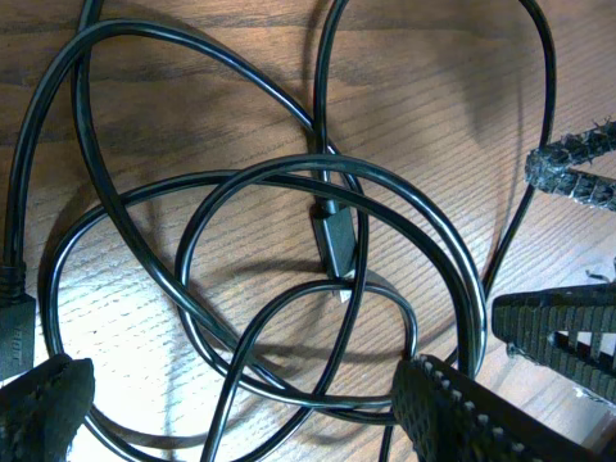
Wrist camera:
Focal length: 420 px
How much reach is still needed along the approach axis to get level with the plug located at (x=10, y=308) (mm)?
Approximately 17 millimetres.
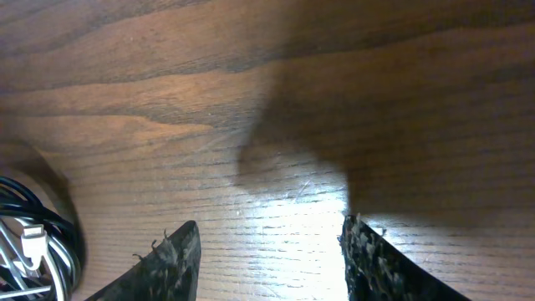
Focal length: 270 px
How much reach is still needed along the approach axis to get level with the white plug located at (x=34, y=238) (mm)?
Approximately 40 millimetres.
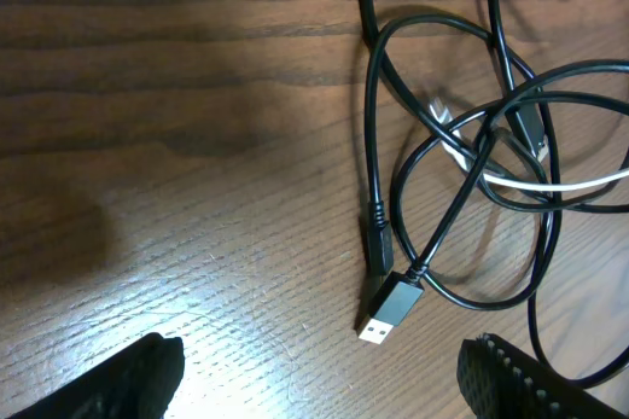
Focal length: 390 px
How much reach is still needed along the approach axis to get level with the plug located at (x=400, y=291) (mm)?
Approximately 65 millimetres.
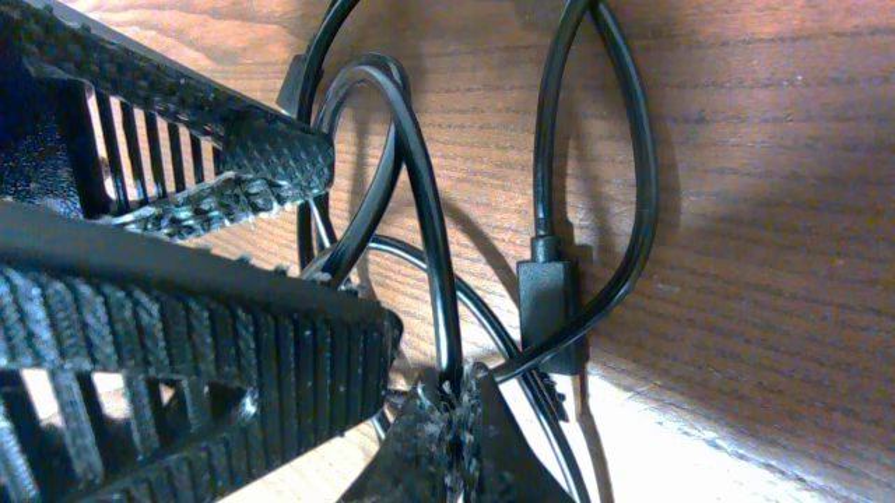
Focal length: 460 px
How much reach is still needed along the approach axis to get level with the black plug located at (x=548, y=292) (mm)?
Approximately 20 millimetres.
